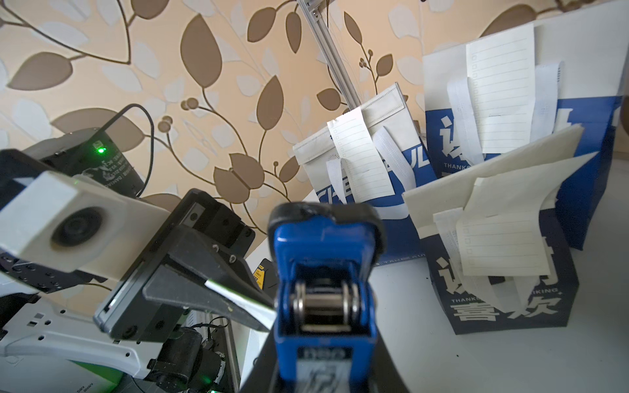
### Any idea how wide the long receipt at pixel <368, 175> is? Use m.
I'd estimate 0.055 m.

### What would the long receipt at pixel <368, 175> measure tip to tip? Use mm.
Roughly 134 mm at its longest.

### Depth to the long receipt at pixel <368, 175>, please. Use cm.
Estimated at 35.4 cm.

